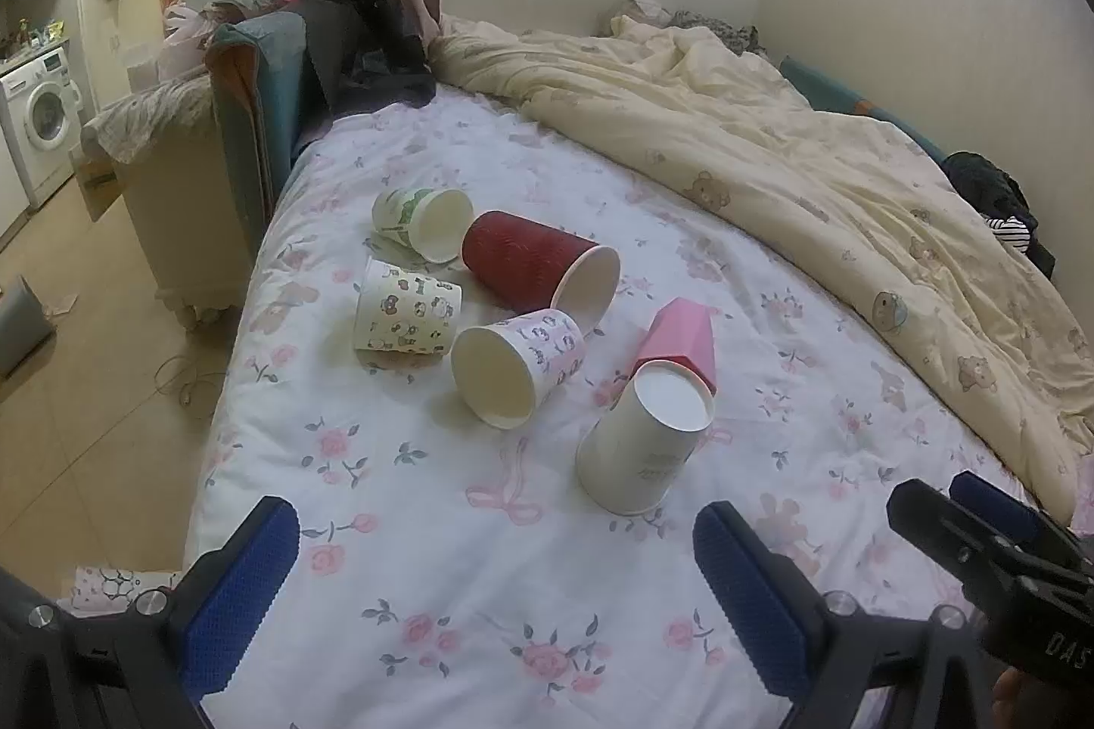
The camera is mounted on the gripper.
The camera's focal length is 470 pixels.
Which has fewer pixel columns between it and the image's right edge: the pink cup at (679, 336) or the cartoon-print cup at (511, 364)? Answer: the pink cup
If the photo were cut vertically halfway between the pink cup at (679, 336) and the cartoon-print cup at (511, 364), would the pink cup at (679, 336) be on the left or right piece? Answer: right
